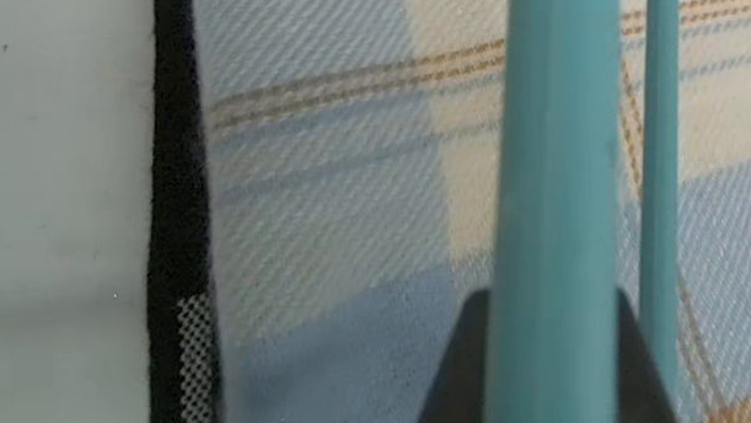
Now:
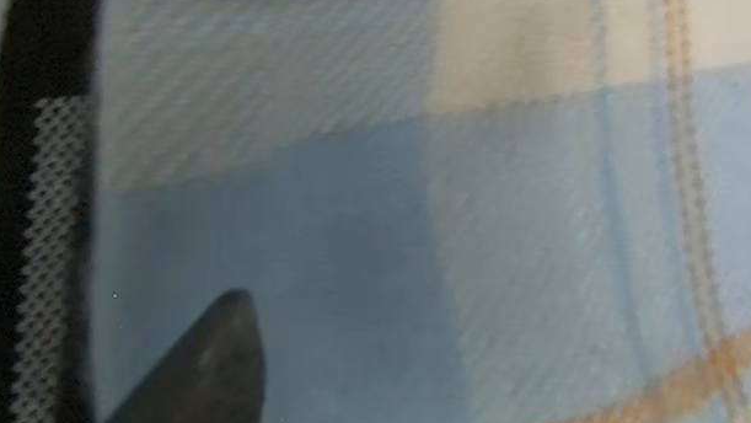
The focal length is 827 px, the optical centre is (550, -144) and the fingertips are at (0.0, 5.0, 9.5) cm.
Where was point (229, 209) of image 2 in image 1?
[312, 353]
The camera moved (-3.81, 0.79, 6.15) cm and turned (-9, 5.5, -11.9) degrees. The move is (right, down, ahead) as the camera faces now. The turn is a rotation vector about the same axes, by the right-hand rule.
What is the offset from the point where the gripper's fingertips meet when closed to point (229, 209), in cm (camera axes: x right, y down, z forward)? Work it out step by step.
Same point in image 1: (312, 353)
Lens distortion: small, but non-square pixels can throw off triangulation
Depth ~ 12.5 cm
Right of the camera ~ -4.8 cm
Down from the camera ~ 5.0 cm
From the fingertips = (right, down, depth) - fingertips = (-4.8, 5.0, 12.5) - (0.0, 5.0, 9.5) = (-4.8, 0.0, 3.0) cm
Between the fingers? no
